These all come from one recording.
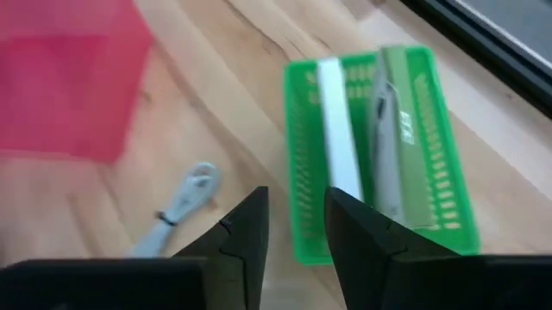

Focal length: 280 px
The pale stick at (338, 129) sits 17.3cm from the camera.
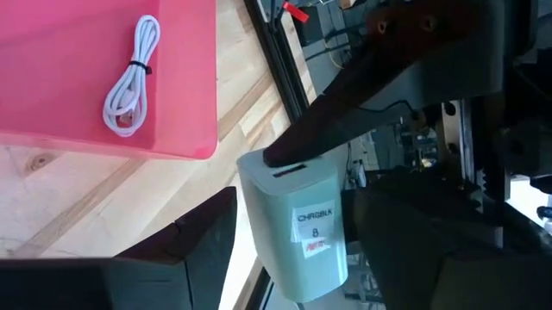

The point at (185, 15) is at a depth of 27.0cm.
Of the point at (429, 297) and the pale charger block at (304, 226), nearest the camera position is the point at (429, 297).
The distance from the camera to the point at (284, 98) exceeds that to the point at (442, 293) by 45.2cm.
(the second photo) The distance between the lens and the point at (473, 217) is 11.2cm.
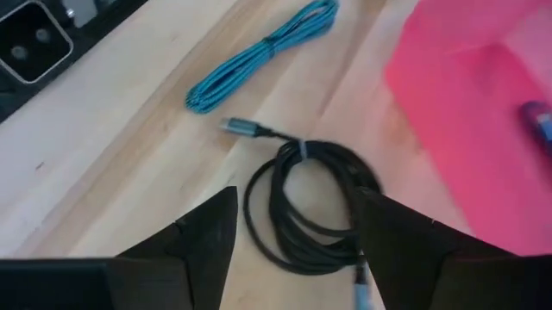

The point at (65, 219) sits 17.0cm from the camera.
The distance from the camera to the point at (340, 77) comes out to 24.8cm.
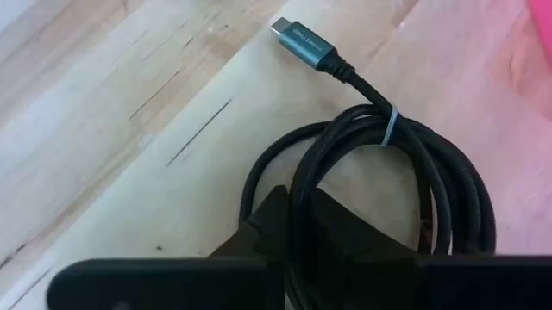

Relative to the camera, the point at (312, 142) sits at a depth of 10.6cm.
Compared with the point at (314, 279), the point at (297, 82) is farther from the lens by 2.3cm.
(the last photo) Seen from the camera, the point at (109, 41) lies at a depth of 10.5cm.
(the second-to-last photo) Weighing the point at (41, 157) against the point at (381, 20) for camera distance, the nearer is the point at (41, 157).
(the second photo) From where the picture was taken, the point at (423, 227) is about 7.3cm away.
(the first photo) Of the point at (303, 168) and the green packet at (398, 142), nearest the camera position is the green packet at (398, 142).
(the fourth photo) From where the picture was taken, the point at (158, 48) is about 10.7cm away.
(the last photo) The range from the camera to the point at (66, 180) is 9.6cm.
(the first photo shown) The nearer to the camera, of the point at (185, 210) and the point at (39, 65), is the point at (185, 210).
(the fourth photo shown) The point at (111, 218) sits 9.5cm from the camera.
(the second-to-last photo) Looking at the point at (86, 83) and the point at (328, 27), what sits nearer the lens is the point at (86, 83).
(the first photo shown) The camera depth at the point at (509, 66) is 23.6cm.
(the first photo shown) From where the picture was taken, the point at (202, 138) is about 28.5cm away.
